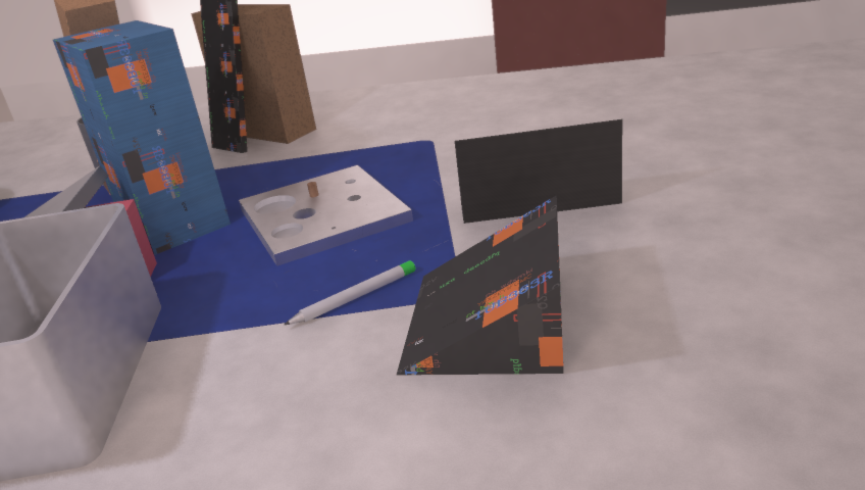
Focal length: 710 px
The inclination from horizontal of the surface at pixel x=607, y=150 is 90 deg.
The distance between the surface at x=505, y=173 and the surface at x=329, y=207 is 19 centimeters.
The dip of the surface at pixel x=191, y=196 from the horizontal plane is 90 deg.
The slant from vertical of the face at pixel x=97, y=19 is 23 deg.
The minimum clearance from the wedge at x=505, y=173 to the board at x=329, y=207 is 5 centimeters.
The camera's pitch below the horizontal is 28 deg.
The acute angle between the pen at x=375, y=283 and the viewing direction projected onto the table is 59 deg.
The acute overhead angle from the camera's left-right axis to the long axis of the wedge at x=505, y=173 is 2 deg.
